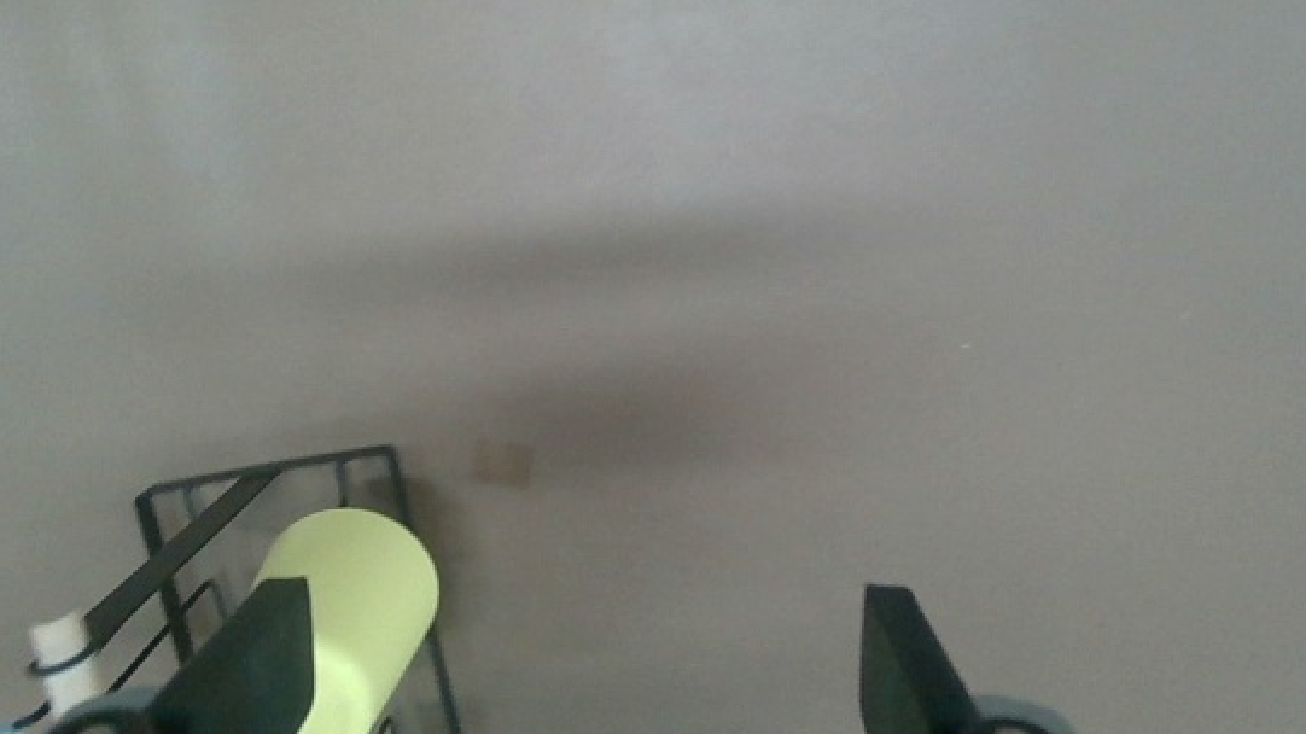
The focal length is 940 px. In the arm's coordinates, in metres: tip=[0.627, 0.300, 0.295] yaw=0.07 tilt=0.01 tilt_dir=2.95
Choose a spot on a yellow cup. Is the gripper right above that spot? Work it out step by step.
Yellow cup: at (351, 631)
Where the gripper would land: (637, 317)
Offset right in the image ≈ -0.102 m
Offset up in the image ≈ -0.092 m
Image right, in the arm's axes = (cos(yaw), sin(yaw)) = (cos(0.07), sin(0.07)) = (0.998, 0.070)
Image up, in the arm's axes = (-sin(yaw), cos(yaw)) = (-0.070, 0.998)
Move = offset right · image right + offset up · image up = -0.102 · (0.998, 0.070) + (-0.092) · (-0.070, 0.998) = (-0.095, -0.099) m
New position = tip + move = (0.627, 0.300) + (-0.095, -0.099) = (0.532, 0.201) m
Distance to move = √((-0.095)² + (-0.099)²) = 0.137 m
Lined up (within 0.02 m)? 0.137 ≥ 0.02, so no
